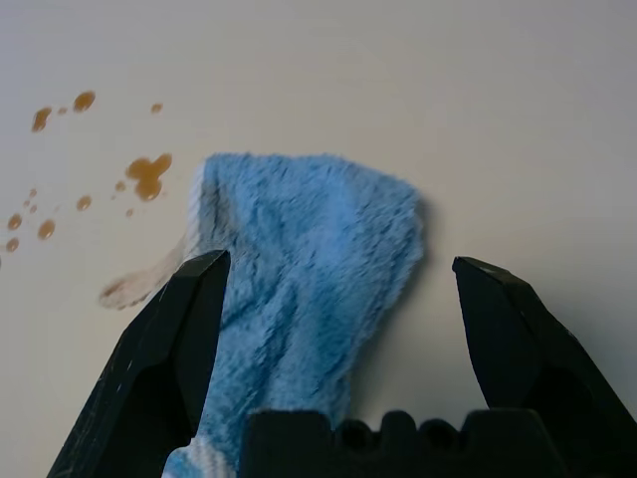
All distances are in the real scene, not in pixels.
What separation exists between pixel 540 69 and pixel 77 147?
344 millimetres

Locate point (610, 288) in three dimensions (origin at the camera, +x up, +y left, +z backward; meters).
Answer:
(-0.024, -0.145, -0.189)

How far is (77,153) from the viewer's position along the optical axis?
1.027ft

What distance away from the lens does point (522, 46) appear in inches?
9.91

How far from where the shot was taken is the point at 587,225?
0.664ft

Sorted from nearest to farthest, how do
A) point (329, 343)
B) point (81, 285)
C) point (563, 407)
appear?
point (563, 407) < point (329, 343) < point (81, 285)

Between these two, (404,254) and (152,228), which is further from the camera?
(152,228)

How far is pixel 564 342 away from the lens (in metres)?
0.081

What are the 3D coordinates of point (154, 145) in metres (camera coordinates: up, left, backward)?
(0.070, 0.120, -0.295)

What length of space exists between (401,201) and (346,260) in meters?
0.040

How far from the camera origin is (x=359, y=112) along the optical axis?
26.2 centimetres

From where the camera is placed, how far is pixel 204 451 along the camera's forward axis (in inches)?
7.02

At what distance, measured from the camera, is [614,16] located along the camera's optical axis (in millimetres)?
244

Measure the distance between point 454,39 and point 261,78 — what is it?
0.460ft

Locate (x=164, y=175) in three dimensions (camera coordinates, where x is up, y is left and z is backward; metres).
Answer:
(0.045, 0.107, -0.281)

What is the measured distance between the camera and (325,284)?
0.189 m

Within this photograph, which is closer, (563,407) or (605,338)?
(563,407)

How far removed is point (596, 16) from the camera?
0.247 metres

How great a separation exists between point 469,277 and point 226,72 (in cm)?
26.5

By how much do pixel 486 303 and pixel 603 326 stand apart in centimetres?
12.5

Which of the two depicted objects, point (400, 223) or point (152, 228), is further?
point (152, 228)

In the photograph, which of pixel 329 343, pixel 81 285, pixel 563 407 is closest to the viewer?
pixel 563 407

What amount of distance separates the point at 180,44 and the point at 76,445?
0.348 m
